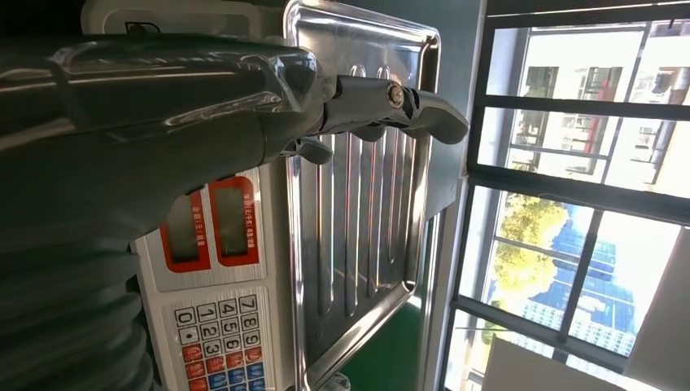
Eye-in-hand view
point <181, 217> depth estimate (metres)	0.208
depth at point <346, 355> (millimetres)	324
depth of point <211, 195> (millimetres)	210
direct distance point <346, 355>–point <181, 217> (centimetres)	20.2
